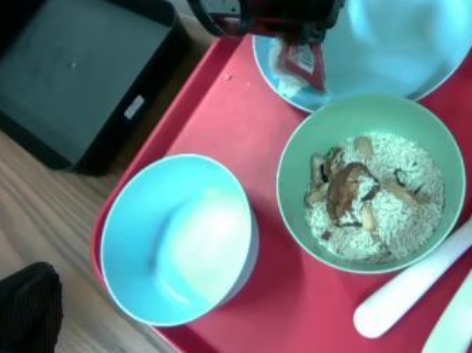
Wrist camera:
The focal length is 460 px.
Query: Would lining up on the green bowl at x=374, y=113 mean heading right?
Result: yep
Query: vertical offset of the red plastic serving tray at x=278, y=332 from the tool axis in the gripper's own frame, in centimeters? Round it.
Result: down: 20 centimeters
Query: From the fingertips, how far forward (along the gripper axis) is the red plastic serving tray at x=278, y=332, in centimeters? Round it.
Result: about 16 centimeters
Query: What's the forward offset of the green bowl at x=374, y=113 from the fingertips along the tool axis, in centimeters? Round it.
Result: about 23 centimeters
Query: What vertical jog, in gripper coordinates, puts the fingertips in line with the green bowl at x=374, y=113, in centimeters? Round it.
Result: down: 6 centimeters
